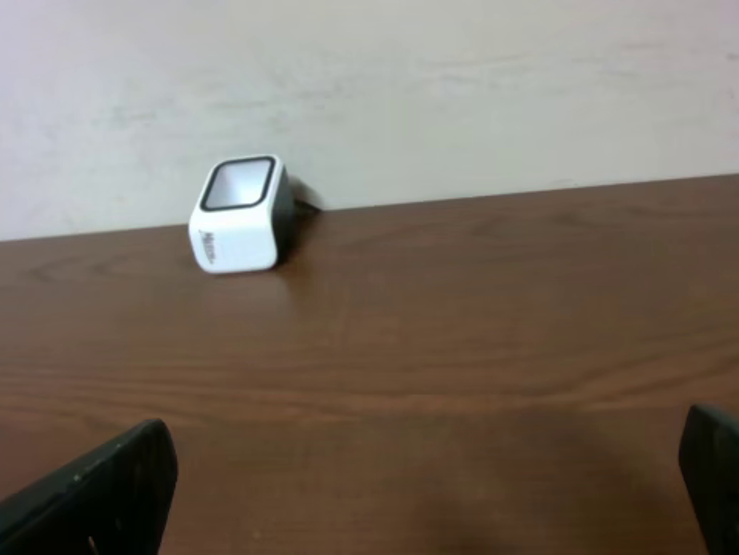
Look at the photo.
1. How far must you still advance to be level with the white cube scanner at 240,228?
(a) 213 millimetres
(b) 668 millimetres
(c) 377 millimetres
(d) 120 millimetres
c
2. The white cube scanner at 240,228 sideways from the fingers: how far?
(a) 172 millimetres right
(b) 172 millimetres left
b
